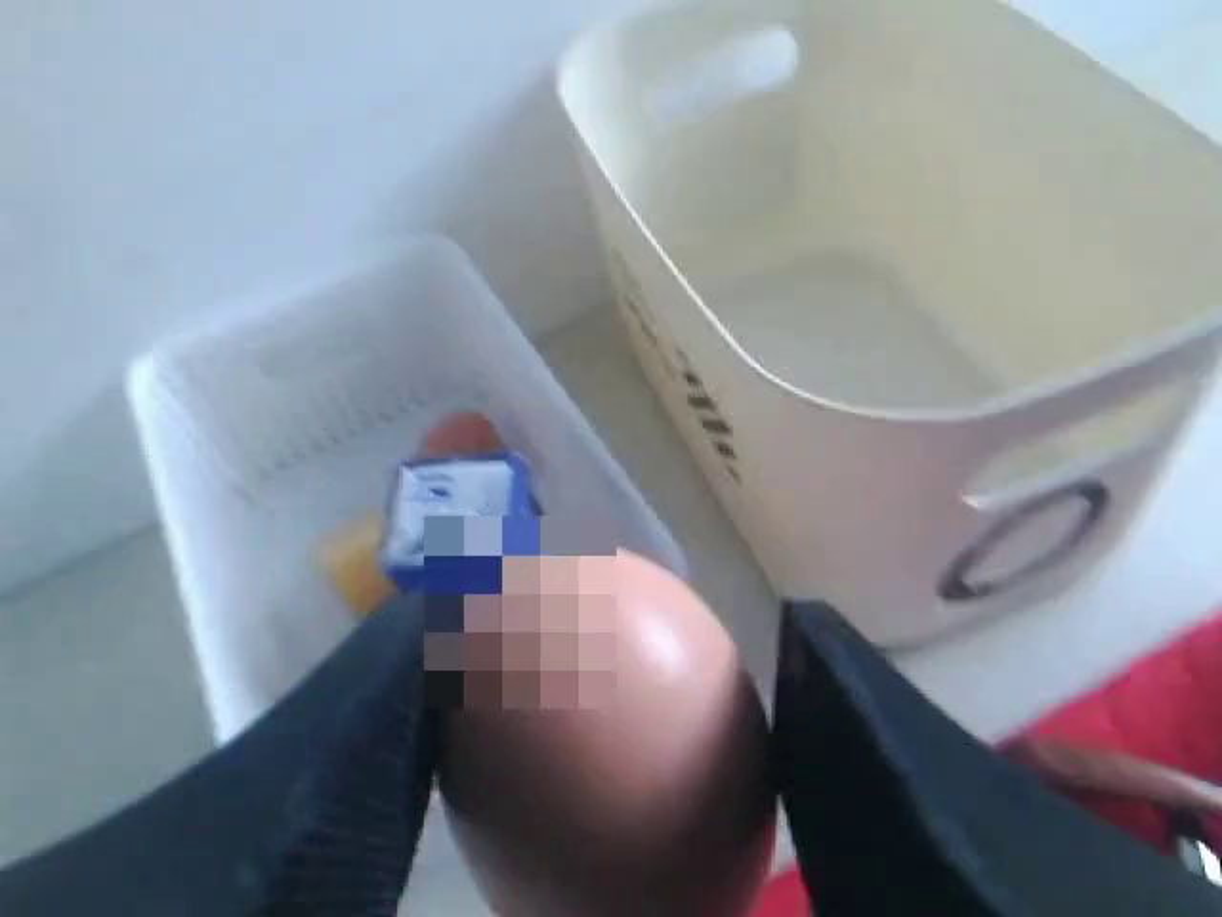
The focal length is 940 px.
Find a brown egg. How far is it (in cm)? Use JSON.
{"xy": [608, 791], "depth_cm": 9.6}
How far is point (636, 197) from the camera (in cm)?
45.8
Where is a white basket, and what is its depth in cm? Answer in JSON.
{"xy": [913, 247], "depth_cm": 47.1}
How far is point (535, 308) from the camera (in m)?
0.48
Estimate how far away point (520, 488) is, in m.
0.30
